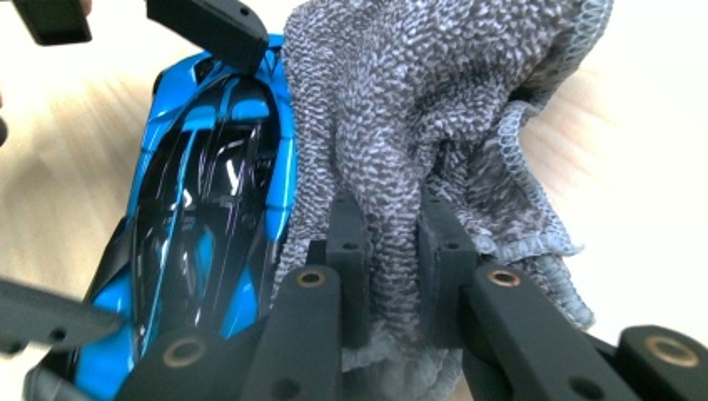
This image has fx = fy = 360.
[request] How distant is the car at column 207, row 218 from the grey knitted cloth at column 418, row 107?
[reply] 6.6cm.
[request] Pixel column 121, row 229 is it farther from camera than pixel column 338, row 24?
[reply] Yes.
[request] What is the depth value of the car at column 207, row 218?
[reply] 10.5cm.
